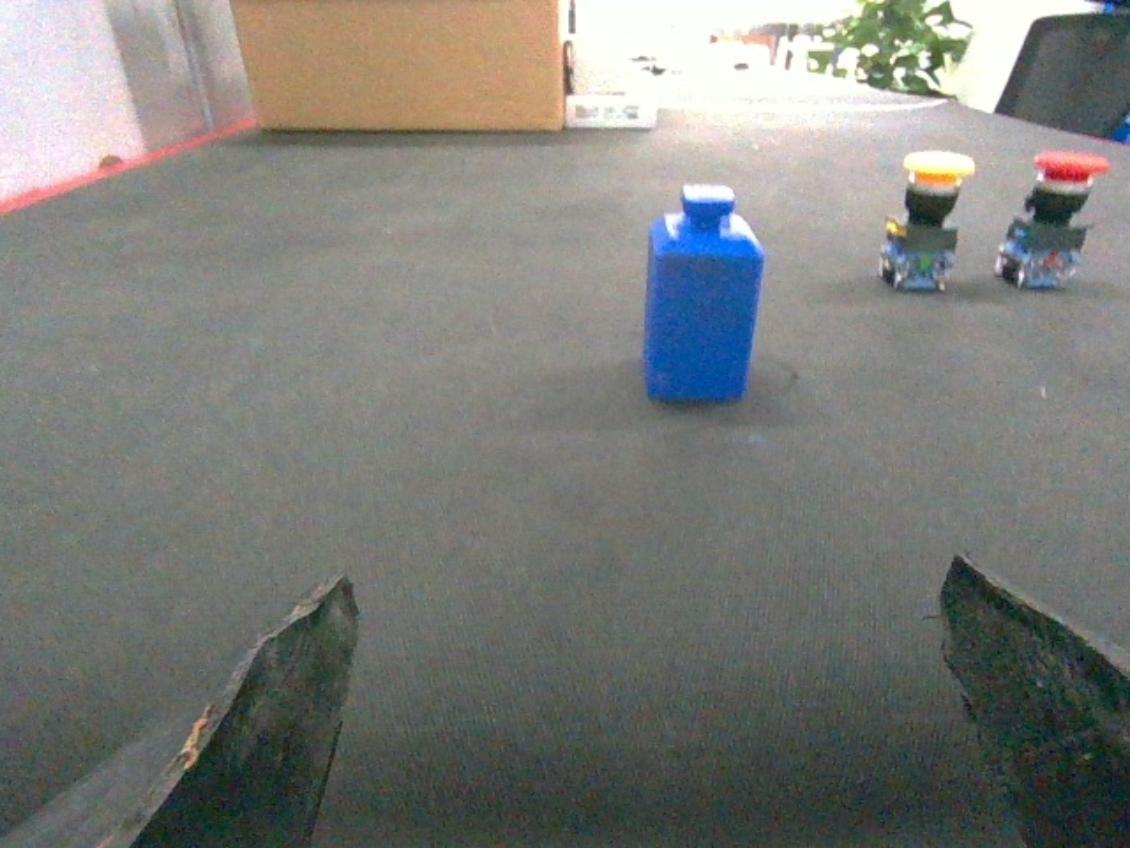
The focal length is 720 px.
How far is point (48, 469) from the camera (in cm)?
29.1
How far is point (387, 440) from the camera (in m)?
0.307
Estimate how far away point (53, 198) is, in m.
0.697
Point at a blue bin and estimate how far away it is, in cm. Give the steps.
Location: (708, 257)
Opposite edges: (696, 400), (711, 185)
Size in the image = √((711 - 696)² + (400 - 185)²) = 216 px
Real size ≈ 9.4 cm
Distance = focal length · real size / size in the image = 720 · 9.4 / 216 = 31.3 cm
